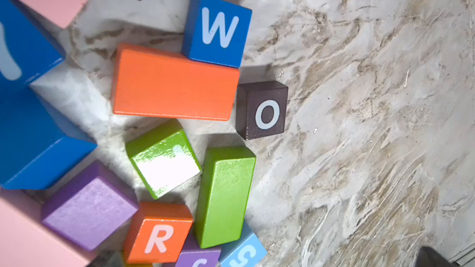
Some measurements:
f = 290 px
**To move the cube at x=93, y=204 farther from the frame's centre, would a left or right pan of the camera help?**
Right

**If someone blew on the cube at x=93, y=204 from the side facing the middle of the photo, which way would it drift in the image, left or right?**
Left

